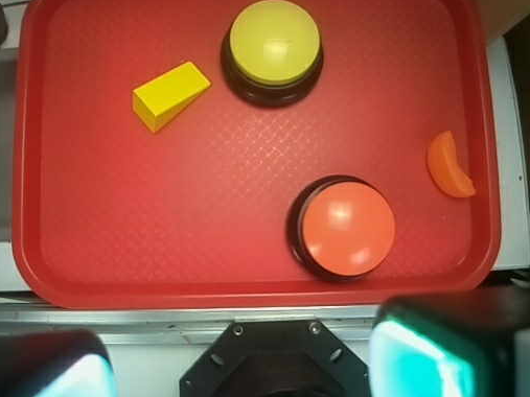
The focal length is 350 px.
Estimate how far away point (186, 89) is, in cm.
27.6
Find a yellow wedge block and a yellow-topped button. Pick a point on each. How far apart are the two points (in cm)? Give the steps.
Yellow wedge block: at (170, 94), depth ≈ 27.2 cm
Yellow-topped button: at (274, 43), depth ≈ 26.0 cm
Difference across the image ≈ 8.9 cm
Depth difference = 27.2 - 26.0 = 1.2 cm
Straight-line distance = √(difference across the image² + depth difference²) = √(8.9² + 1.2²) = 9.0 cm
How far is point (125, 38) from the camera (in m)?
0.288
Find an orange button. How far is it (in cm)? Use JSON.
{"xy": [347, 228], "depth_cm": 25.2}
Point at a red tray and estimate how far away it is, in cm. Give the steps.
Position in the image: (76, 243)
Edges: (15, 140), (493, 140)
Span in the image = 493 - 15 = 478 px
Physical span ≈ 39.2 cm
Depth = focal length · physical span / span in the image = 350 · 39.2 / 478 = 28.7 cm
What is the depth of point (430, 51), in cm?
29.1
